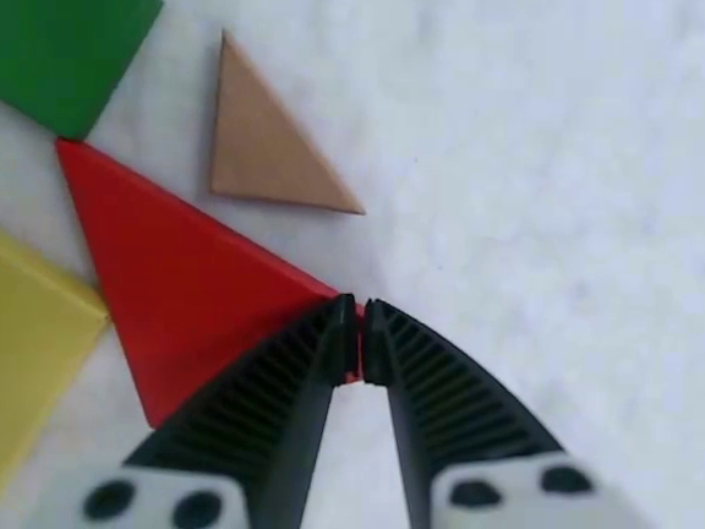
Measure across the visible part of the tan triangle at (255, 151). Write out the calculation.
True size ≈ 2.4 cm
Edges: (208, 188), (295, 121)
Apparent size = √((295 − 208)² + (188 − 121)²) = 110 px
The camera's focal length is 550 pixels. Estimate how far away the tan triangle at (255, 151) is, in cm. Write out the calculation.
Depth = focal length × true size ÷ apparent size = 550 × 2.4 ÷ 110 = 12.0 cm
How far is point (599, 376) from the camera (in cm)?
14.4
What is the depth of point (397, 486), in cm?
14.5
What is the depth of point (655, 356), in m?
0.145
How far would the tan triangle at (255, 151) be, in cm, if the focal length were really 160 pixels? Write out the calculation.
Depth = focal length × true size ÷ apparent size = 160 × 2.4 ÷ 110 = 3.5 cm
